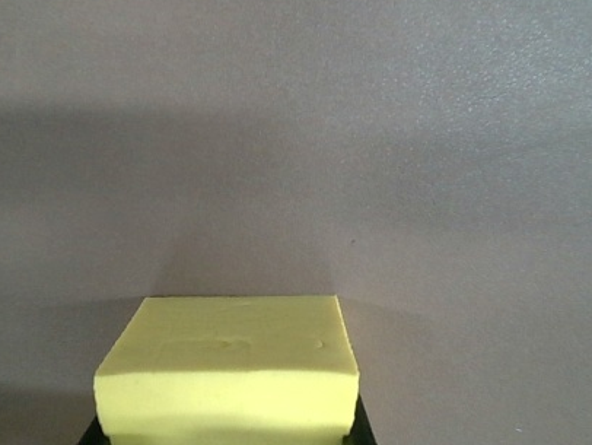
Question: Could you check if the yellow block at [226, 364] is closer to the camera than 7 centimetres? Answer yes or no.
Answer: no

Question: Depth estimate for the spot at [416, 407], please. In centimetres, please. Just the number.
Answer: 19.4

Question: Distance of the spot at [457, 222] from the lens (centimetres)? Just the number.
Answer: 18.2

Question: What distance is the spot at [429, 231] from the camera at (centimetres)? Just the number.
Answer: 18.2

